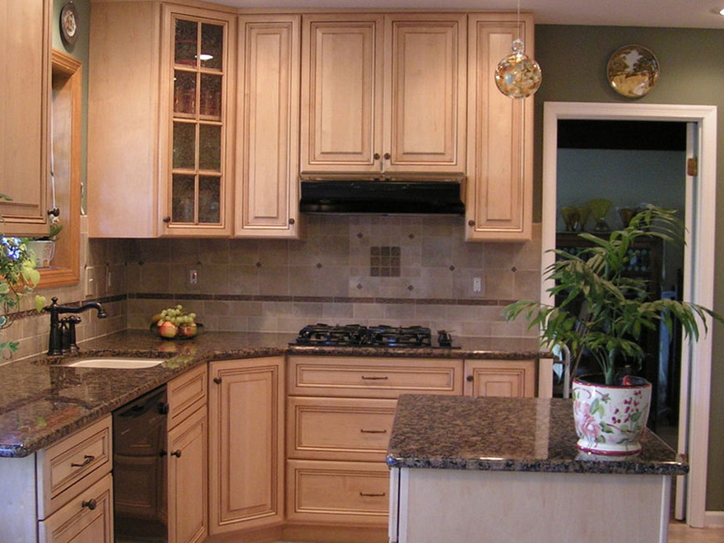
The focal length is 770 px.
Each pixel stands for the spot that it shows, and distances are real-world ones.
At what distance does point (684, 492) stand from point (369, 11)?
2931 mm

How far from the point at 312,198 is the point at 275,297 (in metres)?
0.67

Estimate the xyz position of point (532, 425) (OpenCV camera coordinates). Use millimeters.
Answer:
(464, 419, 2095)

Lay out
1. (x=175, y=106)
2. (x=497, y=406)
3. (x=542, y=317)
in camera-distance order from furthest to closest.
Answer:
(x=175, y=106) > (x=497, y=406) > (x=542, y=317)

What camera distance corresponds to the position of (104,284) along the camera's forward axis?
386 centimetres

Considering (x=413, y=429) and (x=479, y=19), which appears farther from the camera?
(x=479, y=19)

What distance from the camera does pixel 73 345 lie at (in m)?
3.25

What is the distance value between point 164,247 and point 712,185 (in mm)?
2876

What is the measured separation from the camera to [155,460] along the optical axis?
2.71 metres

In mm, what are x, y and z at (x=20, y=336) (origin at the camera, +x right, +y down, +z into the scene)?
(-1355, 256, 3044)

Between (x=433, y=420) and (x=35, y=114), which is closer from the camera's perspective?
(x=433, y=420)

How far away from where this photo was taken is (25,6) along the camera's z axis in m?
2.44

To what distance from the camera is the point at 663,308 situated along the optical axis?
1753 mm

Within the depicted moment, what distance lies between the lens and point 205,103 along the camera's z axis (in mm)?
3730

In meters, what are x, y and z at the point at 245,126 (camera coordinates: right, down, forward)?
(-0.57, -0.71, 3.78)

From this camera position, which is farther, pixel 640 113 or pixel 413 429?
pixel 640 113

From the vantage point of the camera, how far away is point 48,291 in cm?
328

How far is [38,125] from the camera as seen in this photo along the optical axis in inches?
99.5

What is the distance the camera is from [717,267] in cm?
397

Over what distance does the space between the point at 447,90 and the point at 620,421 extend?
2.31 m

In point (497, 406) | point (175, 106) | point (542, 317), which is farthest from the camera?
point (175, 106)

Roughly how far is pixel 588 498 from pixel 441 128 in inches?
90.4

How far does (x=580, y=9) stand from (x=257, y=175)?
5.71 ft
